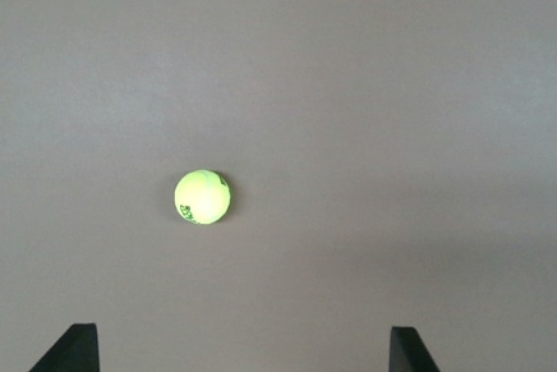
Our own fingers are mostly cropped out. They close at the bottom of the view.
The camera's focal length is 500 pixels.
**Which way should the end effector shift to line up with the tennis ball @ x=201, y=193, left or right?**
Left.

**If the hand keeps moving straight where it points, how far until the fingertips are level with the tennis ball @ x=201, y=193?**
0.429m.

